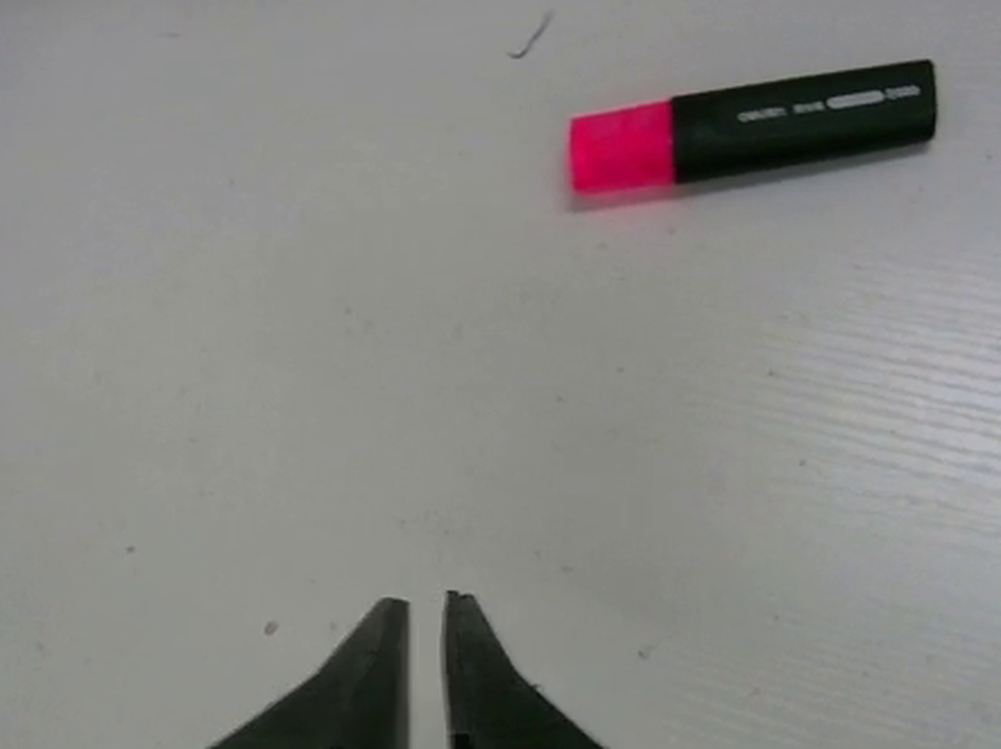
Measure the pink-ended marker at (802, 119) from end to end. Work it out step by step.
Physical span ~ 10.3 cm
Edges: (569, 158), (936, 97)
Span in pixels = sqrt((936 - 569)**2 + (158 - 97)**2) = 372 px
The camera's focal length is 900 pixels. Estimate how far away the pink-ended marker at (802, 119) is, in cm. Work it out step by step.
Depth = focal length * physical span / span in pixels = 900 * 10.3 / 372 = 24.9 cm
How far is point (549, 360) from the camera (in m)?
0.287
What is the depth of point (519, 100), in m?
0.305
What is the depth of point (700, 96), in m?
0.266
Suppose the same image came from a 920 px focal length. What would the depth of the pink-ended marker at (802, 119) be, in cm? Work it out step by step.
Depth = focal length * physical span / span in pixels = 920 * 10.3 / 372 = 25.5 cm
